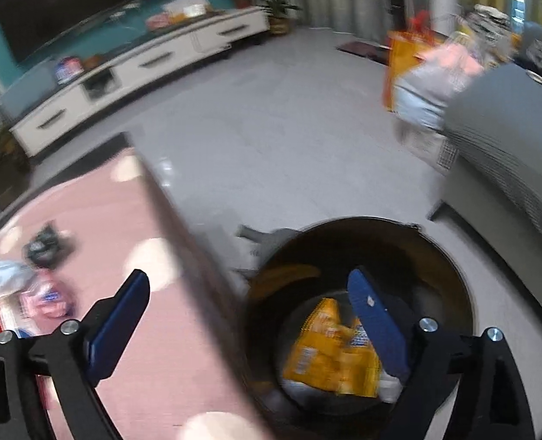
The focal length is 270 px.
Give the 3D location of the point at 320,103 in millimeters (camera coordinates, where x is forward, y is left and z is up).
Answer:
(1164, -240, 546)

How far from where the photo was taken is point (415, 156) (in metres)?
0.88

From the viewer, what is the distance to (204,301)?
0.878 ft

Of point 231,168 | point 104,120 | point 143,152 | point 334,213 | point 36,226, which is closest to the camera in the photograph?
point 36,226

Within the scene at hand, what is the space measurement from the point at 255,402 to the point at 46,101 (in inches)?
76.12

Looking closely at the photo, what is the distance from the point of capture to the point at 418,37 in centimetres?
81.0

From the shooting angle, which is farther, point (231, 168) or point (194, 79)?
point (194, 79)

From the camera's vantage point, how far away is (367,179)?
0.85 metres

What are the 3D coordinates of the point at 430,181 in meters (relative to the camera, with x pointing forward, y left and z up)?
(0.801, -0.554, 0.122)

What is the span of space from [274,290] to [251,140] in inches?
34.86

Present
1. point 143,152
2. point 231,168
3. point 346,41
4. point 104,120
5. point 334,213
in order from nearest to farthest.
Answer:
1. point 334,213
2. point 231,168
3. point 143,152
4. point 104,120
5. point 346,41

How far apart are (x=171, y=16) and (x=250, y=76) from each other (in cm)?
88.0

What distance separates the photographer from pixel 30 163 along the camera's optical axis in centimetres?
129.0

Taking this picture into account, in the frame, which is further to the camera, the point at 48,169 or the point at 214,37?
the point at 214,37

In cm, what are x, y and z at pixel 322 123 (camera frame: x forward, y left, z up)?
(106.4, -22.4, 40.5)

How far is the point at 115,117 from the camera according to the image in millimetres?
1481

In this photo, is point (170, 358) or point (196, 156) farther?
point (196, 156)

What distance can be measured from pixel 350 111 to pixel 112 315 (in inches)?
47.78

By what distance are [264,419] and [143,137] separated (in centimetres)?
139.1

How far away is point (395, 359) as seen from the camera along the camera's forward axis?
0.07m

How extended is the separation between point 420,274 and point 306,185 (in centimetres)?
63.6

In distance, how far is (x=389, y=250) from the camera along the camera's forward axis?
281mm

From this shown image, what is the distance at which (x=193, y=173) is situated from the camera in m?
1.00
